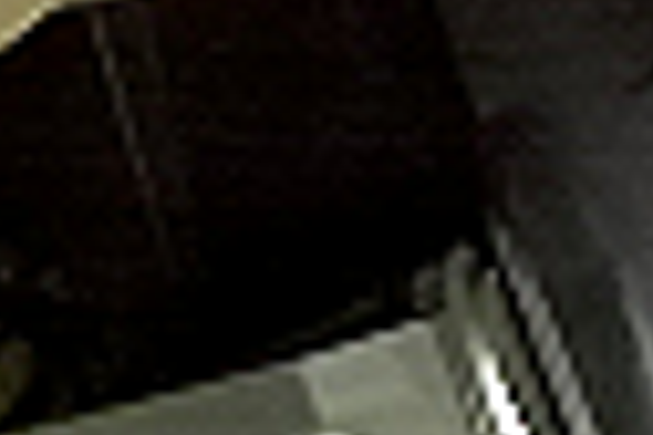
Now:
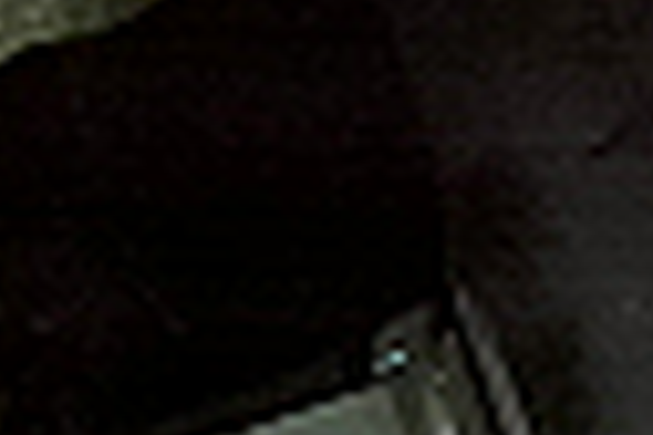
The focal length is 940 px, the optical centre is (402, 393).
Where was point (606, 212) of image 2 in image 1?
[645, 147]
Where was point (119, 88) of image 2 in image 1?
[147, 45]
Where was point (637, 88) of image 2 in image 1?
out of view
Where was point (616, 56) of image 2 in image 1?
out of view
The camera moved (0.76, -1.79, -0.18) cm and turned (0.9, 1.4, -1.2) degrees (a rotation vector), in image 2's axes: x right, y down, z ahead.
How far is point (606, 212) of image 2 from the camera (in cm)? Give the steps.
In image 1: (645, 147)
Lens distortion: small
Corrected for the turn = (645, 147) rotated by (-0.9, -1.4, 1.2) degrees = (625, 169)
Disparity in y = 169 - 212 = -43 px
Pixels from centre = 169 - 393 = -224 px
Depth = (focal length * move down - pixels from centre * move ahead) / disparity = (940 * (-1.79) - (-224) * (-0.18)) / (-43) = (-1682.6 - 40.32) / (-43) = -1722.92 / (-43) = 40.1 cm
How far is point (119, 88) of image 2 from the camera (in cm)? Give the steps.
In image 1: (147, 45)
Lens distortion: small
Corrected for the turn = (147, 45) rotated by (-0.9, -1.4, 1.2) degrees = (131, 54)
Disparity in y = 54 - 88 = -34 px
Pixels from centre = 54 - 393 = -339 px
Depth = (focal length * move down - pixels from centre * move ahead) / disparity = (940 * (-1.79) - (-339) * (-0.18)) / (-34) = (-1682.6 - 61.02) / (-34) = -1743.62 / (-34) = 51.3 cm
